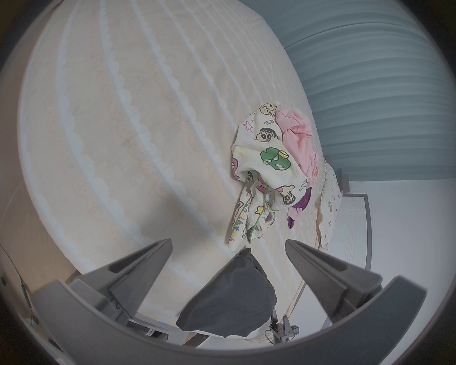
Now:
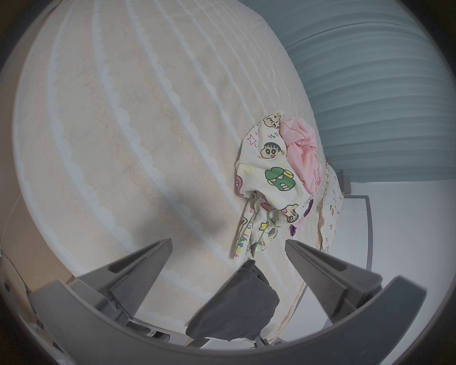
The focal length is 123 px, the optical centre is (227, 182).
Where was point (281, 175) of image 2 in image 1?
[277, 156]
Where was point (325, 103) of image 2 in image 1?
[324, 101]
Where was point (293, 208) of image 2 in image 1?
[289, 189]
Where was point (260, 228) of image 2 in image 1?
[256, 212]
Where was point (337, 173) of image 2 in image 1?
[335, 171]
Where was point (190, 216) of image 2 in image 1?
[184, 194]
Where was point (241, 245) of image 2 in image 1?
[236, 229]
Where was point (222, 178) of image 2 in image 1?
[218, 160]
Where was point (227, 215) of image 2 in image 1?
[223, 197]
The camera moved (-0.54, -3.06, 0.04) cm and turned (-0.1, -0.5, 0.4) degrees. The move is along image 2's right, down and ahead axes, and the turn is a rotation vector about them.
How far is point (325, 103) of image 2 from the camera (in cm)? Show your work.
Same point in image 1: (324, 101)
Lens distortion: too large to triangulate
Depth by eye ≈ 91.2 cm
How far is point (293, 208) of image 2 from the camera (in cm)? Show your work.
Same point in image 1: (289, 189)
Lens distortion: too large to triangulate
Depth by eye ≈ 17.2 cm
